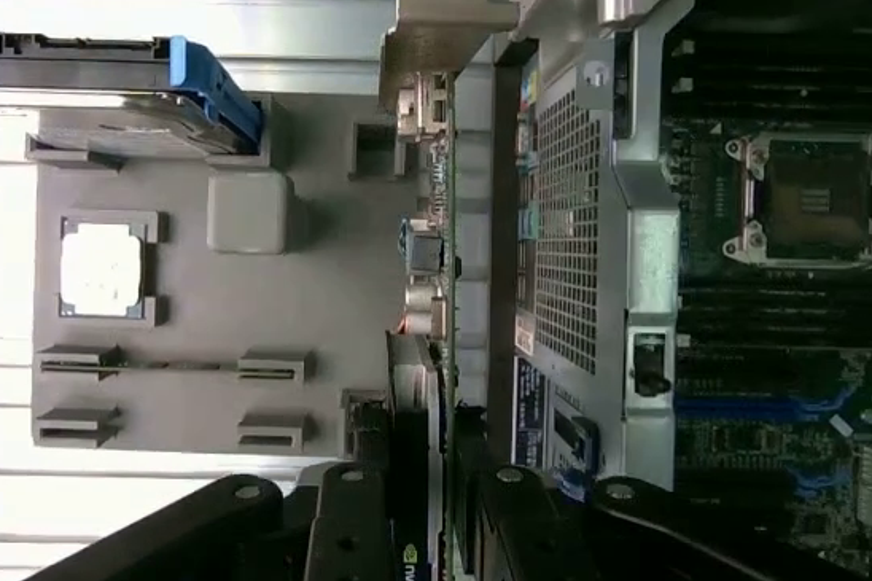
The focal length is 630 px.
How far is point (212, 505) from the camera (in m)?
0.095
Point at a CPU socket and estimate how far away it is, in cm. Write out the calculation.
Location: (818, 190)
Edges: (807, 268), (810, 134)
Apparent size = √((810 - 807)² + (268 - 134)²) = 134 px
Real size ≈ 7.4 cm
Distance = focal length · real size / apparent size = 630 · 7.4 / 134 = 34.8 cm
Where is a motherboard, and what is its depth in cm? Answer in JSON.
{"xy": [778, 121], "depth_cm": 34.5}
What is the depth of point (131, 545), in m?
0.084
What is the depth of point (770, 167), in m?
0.344
